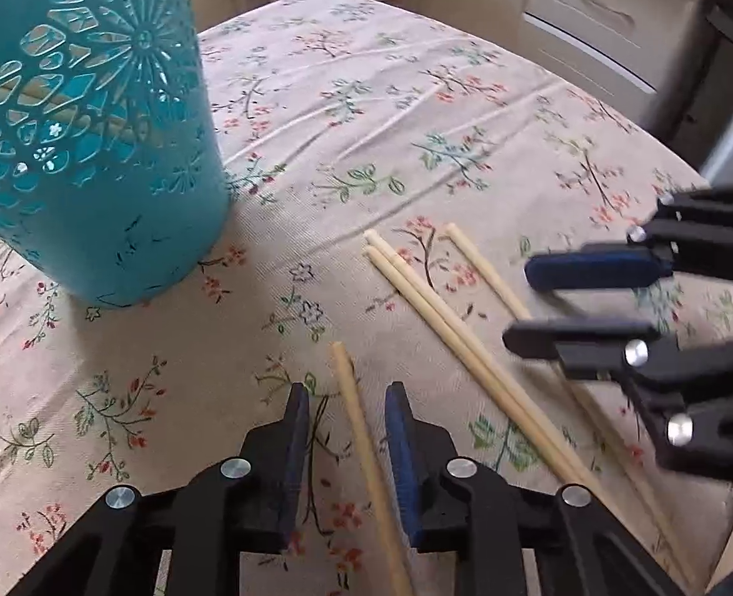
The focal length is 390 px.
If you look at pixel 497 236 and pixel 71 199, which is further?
pixel 497 236

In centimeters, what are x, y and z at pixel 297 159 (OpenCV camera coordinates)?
(-3.6, -7.2, 19.0)

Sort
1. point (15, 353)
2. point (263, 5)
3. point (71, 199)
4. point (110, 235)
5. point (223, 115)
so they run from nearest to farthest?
1. point (71, 199)
2. point (110, 235)
3. point (15, 353)
4. point (223, 115)
5. point (263, 5)

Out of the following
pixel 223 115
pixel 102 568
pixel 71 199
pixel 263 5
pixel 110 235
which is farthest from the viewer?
pixel 263 5

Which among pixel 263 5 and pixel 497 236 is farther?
pixel 263 5

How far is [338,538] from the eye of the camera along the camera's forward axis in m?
0.108

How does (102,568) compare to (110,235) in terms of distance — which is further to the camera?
(110,235)

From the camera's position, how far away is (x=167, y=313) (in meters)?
0.147

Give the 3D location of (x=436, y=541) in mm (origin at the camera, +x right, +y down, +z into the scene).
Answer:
(15, 50, 67)

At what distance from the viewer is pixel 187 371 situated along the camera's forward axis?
5.31 inches

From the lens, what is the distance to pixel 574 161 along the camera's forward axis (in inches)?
7.54

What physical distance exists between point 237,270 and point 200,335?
3.2 cm

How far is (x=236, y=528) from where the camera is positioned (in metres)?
0.062

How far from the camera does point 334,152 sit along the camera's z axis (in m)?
0.191

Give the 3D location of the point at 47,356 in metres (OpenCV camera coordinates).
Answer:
(-0.148, 0.028, 0.133)

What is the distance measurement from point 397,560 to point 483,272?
4.55 inches

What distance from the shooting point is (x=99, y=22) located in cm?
5.9

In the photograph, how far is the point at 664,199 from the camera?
119mm

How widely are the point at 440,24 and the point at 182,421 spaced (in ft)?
1.145

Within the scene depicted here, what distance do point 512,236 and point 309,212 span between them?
0.094 m

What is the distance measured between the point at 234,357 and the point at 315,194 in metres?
0.086

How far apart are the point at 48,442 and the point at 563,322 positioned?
20.8 cm

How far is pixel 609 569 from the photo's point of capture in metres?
0.049
